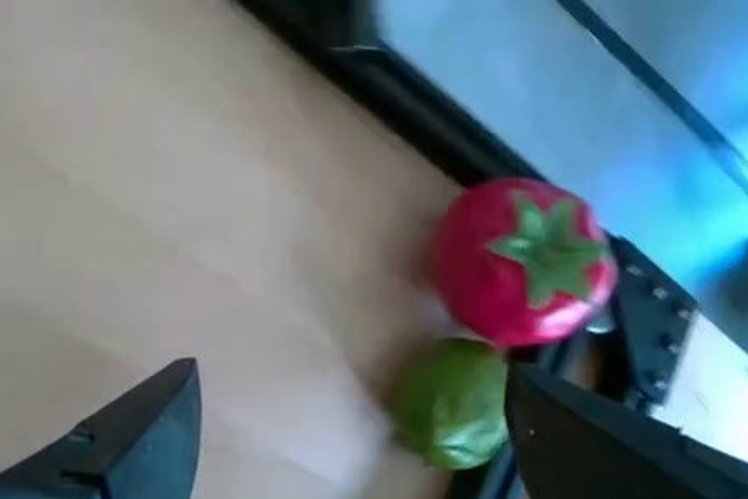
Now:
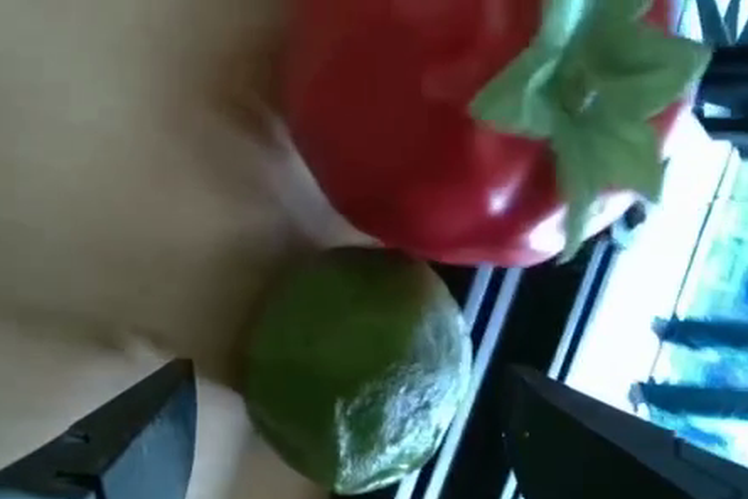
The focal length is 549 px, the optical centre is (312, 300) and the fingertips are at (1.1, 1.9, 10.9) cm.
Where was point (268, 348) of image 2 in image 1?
[408, 384]
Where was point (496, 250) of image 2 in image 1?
[525, 333]
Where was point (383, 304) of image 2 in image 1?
[464, 355]
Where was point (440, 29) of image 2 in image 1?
[482, 230]
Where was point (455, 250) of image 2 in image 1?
[504, 332]
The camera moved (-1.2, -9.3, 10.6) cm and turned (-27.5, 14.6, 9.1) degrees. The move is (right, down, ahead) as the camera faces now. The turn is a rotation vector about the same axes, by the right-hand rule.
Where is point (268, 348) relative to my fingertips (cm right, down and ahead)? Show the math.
Match in image 1: (408, 384)
Lens distortion: small
With the camera's turn undone = (408, 384) rotated by (27.5, -14.6, -9.1) degrees = (257, 108)
Parallax in y = 108 - 348 = -240 px
Pixels from centre = 108 - 300 = -192 px
Depth = (focal length · move down - pixels from centre · move ahead) / parallax = (549 · (-9.3) - (-192) · 10.6) / (-240) = (-5105.7 - (-2035.2)) / (-240) = -3070.5 / (-240) = 12.8 cm
Right of the camera = (x - centre x) · depth / focal length = (268 - 312) · 12.8 / 549 = -1.0 cm
Down from the camera = (y - centre y) · depth / focal length = (348 - 300) · 12.8 / 549 = 1.1 cm
From the fingertips = (right, down, depth) - fingertips = (-1.0, 1.1, 12.8) - (1.1, 1.9, 10.9) = (-2.1, -0.8, 1.9) cm
Would closing now pinch that exact spot? no
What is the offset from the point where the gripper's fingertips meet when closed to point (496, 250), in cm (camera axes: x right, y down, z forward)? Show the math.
Match in image 1: (525, 333)
Lens distortion: small
With the camera's turn undone = (525, 333) rotated by (27.5, -14.6, -9.1) degrees = (368, 36)
Parallax in y = 36 - 250 = -214 px
Pixels from centre = 36 - 300 = -264 px
Depth = (focal length · move down - pixels from centre · move ahead) / parallax = (549 · (-9.3) - (-264) · 10.6) / (-214) = (-5105.7 - (-2798.4)) / (-214) = -2307.3 / (-214) = 10.8 cm
Right of the camera = (x - centre x) · depth / focal length = (496 - 312) · 10.8 / 549 = 3.6 cm
Down from the camera = (y - centre y) · depth / focal length = (250 - 300) · 10.8 / 549 = -1.0 cm
From the fingertips = (right, down, depth) - fingertips = (3.6, -1.0, 10.8) - (1.1, 1.9, 10.9) = (2.5, -2.9, -0.1) cm
Would closing now pinch that exact spot? no
